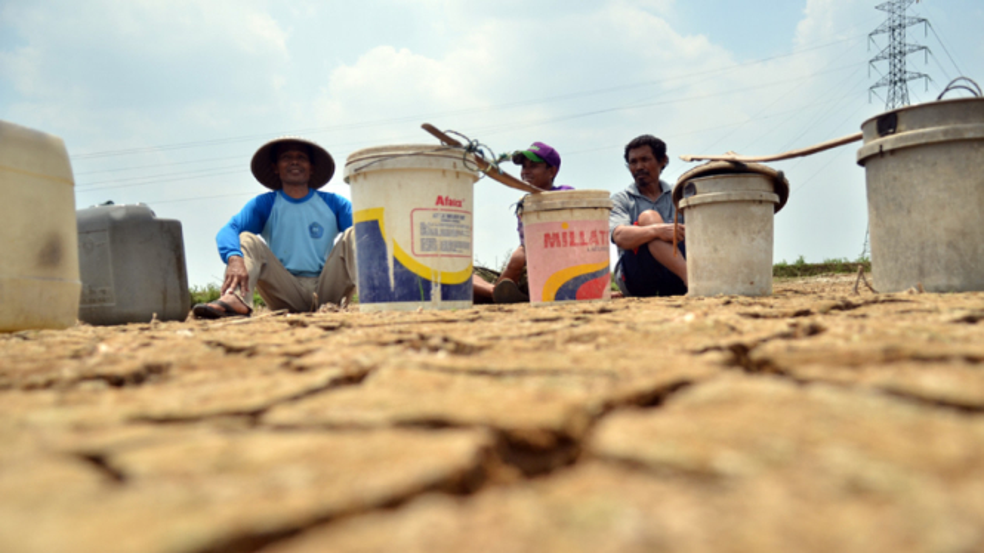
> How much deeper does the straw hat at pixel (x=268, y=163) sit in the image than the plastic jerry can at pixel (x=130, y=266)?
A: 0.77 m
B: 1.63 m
A
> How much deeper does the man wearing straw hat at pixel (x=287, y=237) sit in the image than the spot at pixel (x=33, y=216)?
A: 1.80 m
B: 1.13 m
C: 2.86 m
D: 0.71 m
B
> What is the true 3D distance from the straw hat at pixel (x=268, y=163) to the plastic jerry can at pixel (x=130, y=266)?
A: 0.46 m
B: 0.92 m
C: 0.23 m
B
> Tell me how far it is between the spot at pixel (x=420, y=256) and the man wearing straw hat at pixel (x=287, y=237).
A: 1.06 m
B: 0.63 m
A
